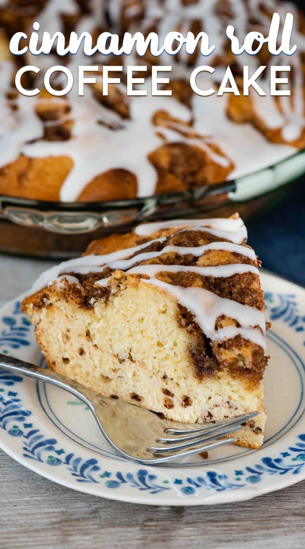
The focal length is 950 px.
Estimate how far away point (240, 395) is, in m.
0.44
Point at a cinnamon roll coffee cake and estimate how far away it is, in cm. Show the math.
Position in the image: (162, 321)
Edge pixels: (35, 285), (264, 350)
Size in the image = sqrt((264 - 35)^2 + (350 - 285)^2) = 238 px
Physical size ≈ 11.5 cm
Depth = focal length * physical size / size in the image = 950 * 11.5 / 238 = 45.9 cm
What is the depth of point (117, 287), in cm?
45.4
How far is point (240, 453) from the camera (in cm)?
42.5
